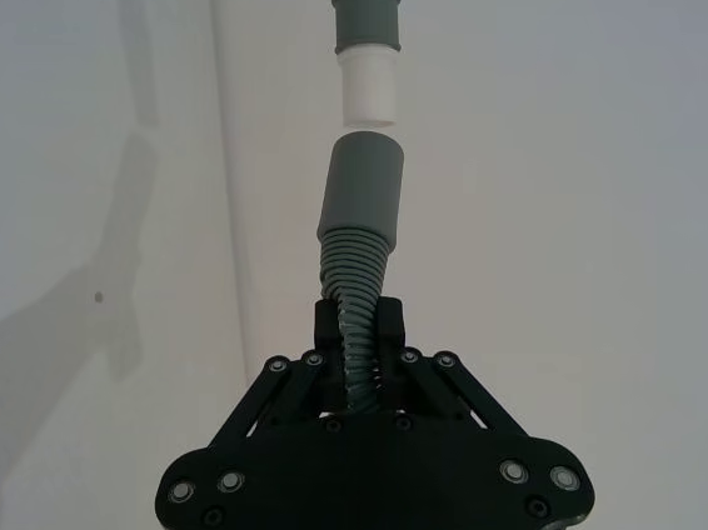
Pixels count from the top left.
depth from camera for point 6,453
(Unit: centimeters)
17 cm
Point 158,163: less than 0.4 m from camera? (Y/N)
Y
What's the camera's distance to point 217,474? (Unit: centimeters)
10 cm
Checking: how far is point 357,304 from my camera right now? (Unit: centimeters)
16 cm
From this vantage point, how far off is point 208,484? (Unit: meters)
0.10 m
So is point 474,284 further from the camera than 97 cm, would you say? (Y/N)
N
